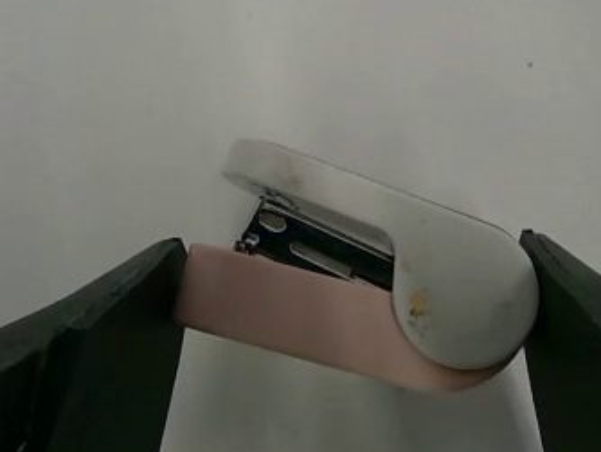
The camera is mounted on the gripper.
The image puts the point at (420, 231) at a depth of 5 inches.
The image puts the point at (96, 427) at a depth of 4 inches.
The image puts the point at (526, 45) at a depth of 7 inches.
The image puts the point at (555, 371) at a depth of 5 inches.
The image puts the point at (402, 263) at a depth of 5 inches.
